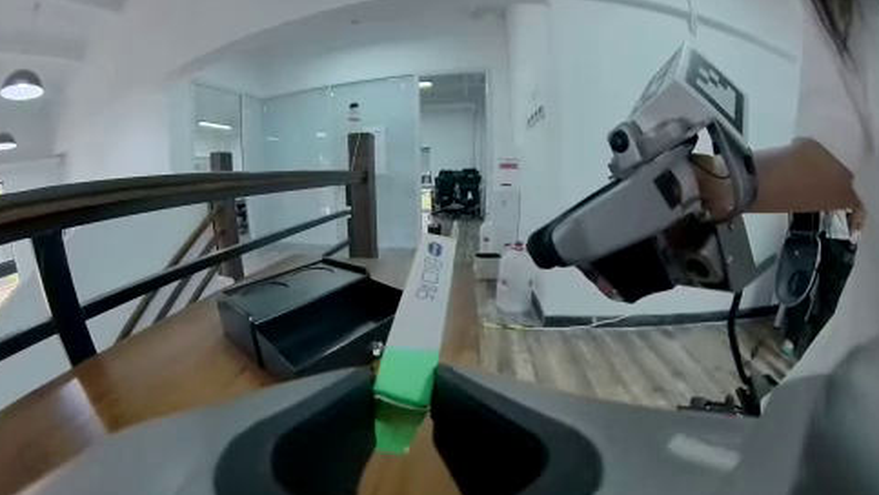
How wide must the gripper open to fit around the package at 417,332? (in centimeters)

about 2.1 cm

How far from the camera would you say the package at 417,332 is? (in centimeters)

about 11.0 cm

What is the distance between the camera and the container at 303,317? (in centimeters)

about 39.4 cm

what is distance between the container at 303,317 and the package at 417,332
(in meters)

about 0.335 m

